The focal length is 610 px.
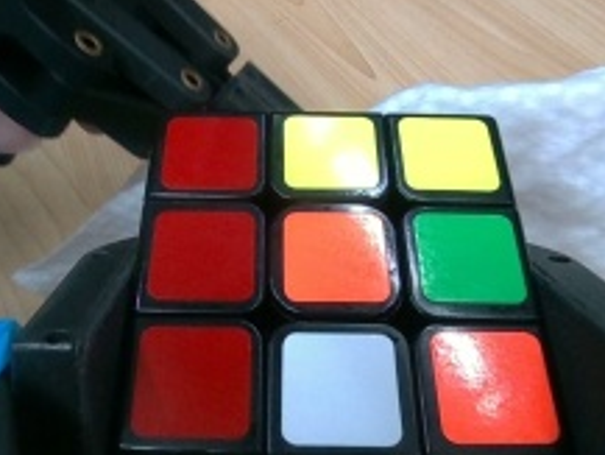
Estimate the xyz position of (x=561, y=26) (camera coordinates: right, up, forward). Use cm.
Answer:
(13.5, 10.4, 33.1)

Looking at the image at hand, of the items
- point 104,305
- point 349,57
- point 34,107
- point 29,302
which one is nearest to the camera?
point 104,305

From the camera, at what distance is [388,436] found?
0.065 m

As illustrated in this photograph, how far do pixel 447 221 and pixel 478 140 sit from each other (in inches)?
0.60

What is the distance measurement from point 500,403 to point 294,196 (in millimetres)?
36

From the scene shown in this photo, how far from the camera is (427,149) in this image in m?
0.088

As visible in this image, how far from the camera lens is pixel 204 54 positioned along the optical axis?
13.3 cm

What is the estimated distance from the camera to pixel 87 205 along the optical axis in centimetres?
23.1

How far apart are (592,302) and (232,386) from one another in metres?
0.042

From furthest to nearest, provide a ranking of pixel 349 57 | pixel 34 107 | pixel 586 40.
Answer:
pixel 586 40, pixel 349 57, pixel 34 107

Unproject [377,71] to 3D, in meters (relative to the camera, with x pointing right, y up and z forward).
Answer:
(0.035, 0.074, 0.297)

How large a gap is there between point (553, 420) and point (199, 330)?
0.041m

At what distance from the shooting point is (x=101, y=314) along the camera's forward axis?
63 mm

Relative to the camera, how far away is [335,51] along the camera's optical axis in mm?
305

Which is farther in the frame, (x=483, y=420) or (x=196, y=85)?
(x=196, y=85)

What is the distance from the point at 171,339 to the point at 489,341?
0.037 meters

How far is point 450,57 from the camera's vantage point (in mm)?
307

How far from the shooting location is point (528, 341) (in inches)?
2.85

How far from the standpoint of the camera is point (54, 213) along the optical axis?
0.227 metres

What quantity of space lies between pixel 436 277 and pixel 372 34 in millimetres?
262

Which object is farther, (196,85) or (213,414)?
(196,85)

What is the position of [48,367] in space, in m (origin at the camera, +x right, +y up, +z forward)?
(-0.024, -0.013, 0.056)
